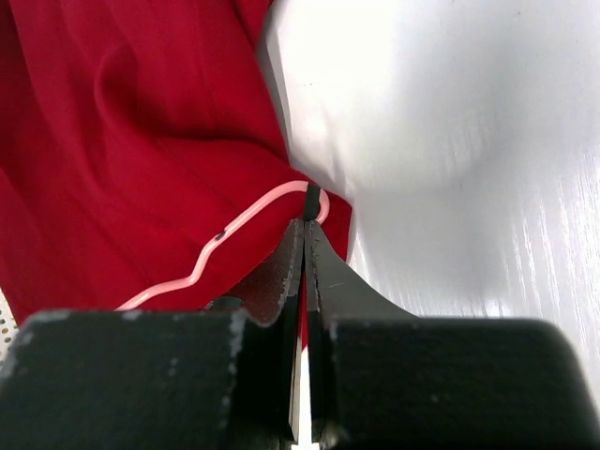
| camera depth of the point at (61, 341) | 3.5 cm |
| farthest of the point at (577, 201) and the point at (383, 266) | the point at (383, 266) |
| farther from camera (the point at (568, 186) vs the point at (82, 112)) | the point at (82, 112) |
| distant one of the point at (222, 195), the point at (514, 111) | the point at (222, 195) |
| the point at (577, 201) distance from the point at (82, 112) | 25.2 cm |
